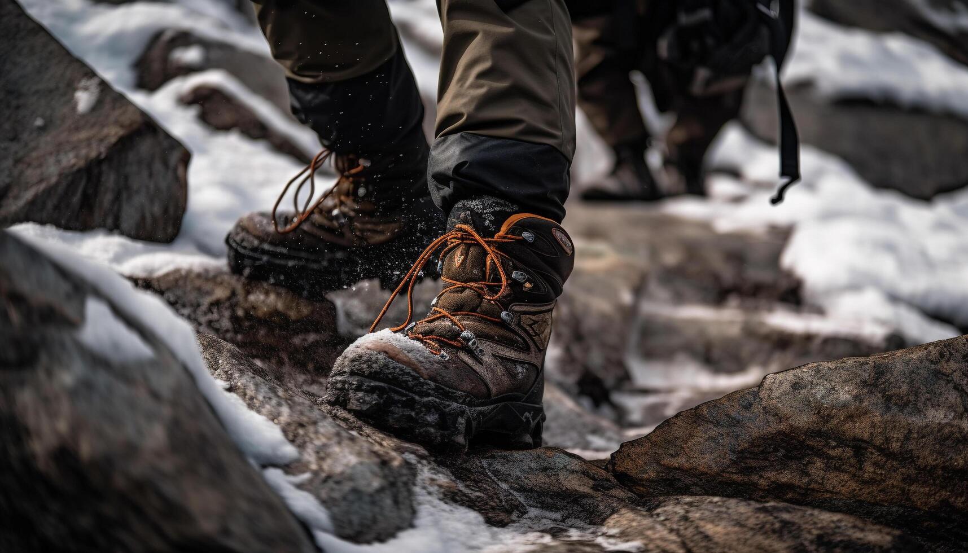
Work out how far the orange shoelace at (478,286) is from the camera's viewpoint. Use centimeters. About 88.6 cm.
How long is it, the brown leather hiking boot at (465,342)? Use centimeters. That's around 29.1 cm.
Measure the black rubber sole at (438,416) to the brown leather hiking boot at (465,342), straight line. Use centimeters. Estimated: 8.8 cm.
